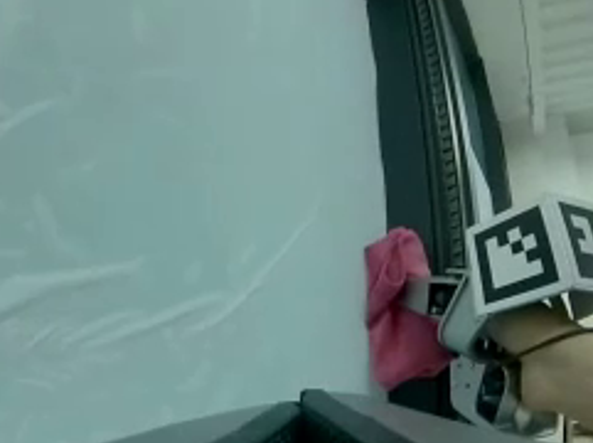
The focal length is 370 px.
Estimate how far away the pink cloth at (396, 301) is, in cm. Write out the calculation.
Physical size ~ 13.4 cm
Opposite edges: (382, 239), (414, 376)
Size in the image = sqrt((414 - 382)**2 + (376 - 239)**2) = 141 px
Distance = focal length * physical size / size in the image = 370 * 13.4 / 141 = 35.2 cm
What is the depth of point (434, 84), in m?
0.43
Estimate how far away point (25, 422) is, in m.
0.11
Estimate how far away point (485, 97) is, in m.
2.11
